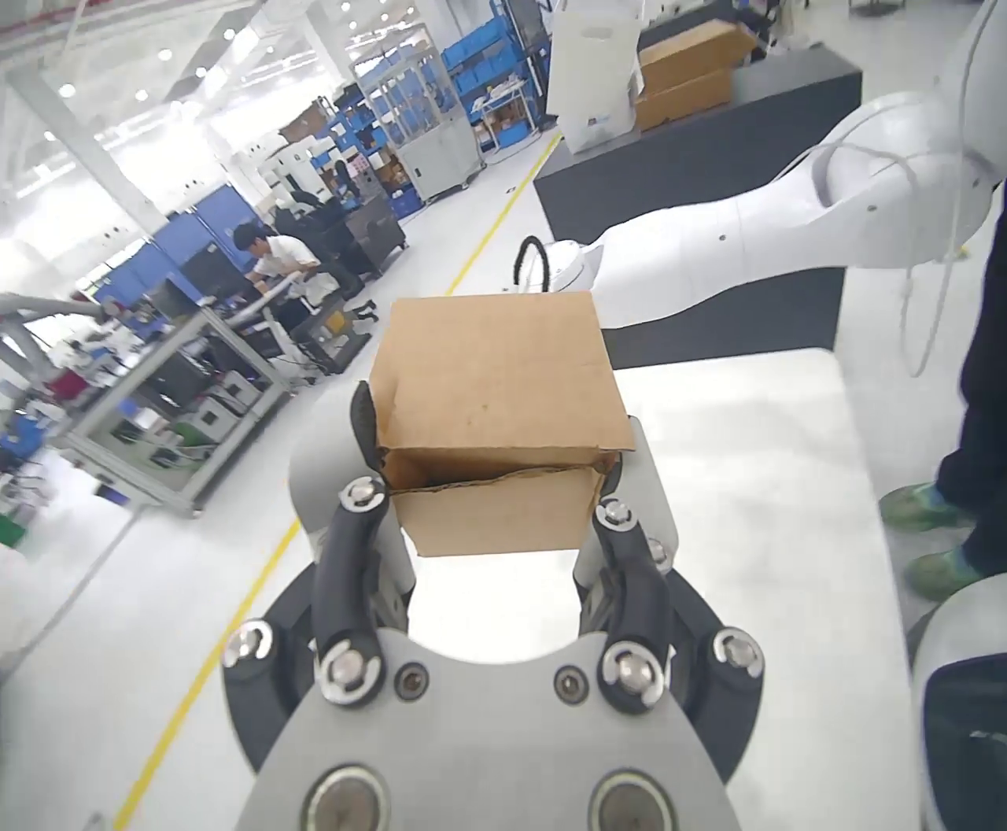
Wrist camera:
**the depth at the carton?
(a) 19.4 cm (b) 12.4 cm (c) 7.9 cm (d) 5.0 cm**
b

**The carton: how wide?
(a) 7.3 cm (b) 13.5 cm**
a

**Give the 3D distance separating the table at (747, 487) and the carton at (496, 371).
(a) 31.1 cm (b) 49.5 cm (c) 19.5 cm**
b

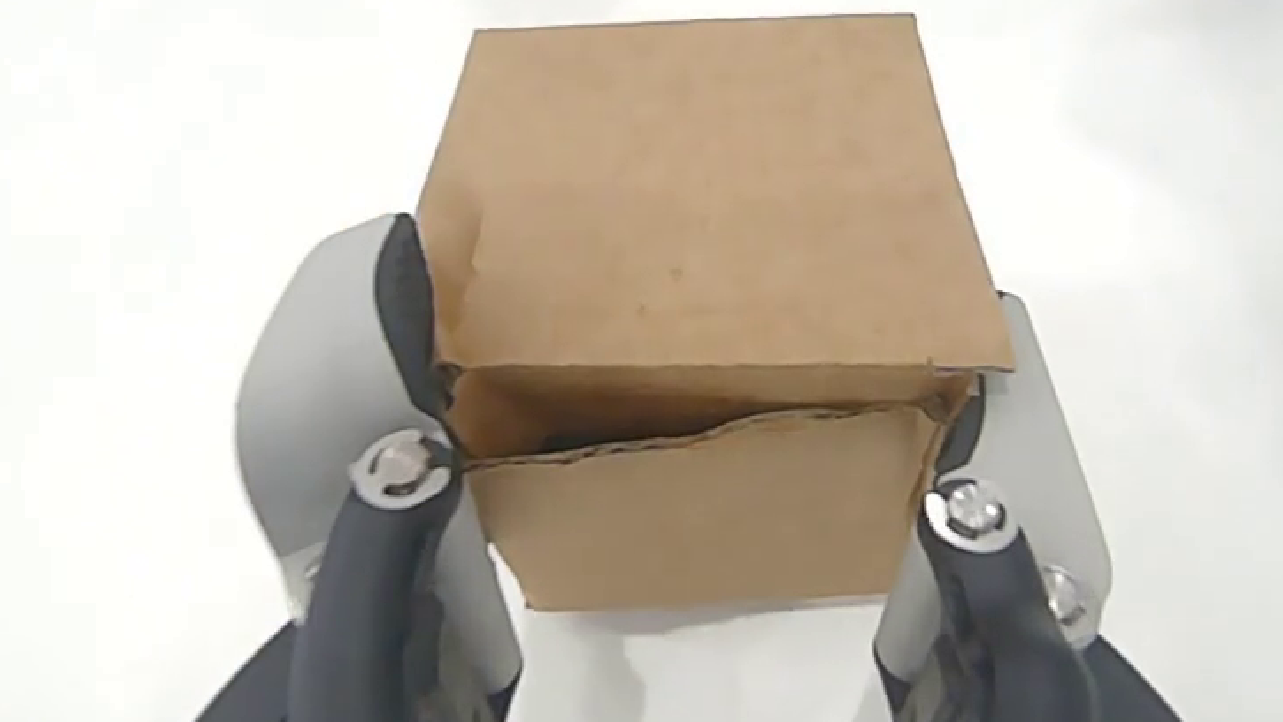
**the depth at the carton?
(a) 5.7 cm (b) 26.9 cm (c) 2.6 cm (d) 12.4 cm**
d

